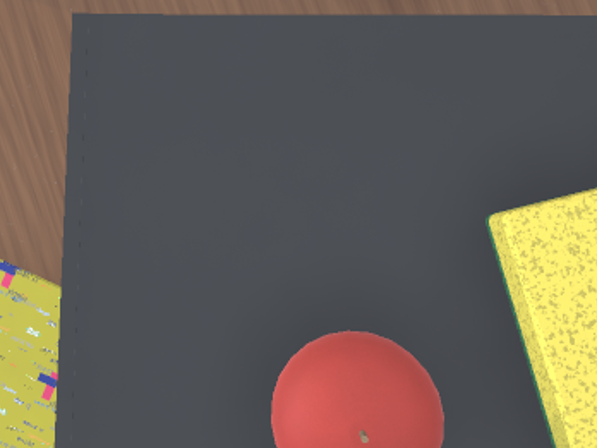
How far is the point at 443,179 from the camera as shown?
439 millimetres

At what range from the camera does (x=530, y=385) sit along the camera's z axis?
43.9 centimetres

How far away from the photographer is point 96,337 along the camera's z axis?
43.5 centimetres

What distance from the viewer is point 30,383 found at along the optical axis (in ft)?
2.31

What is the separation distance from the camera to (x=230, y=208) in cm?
43.7

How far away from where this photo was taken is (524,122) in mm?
440

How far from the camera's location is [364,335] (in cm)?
40.1

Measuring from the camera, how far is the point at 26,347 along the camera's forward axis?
0.70 metres
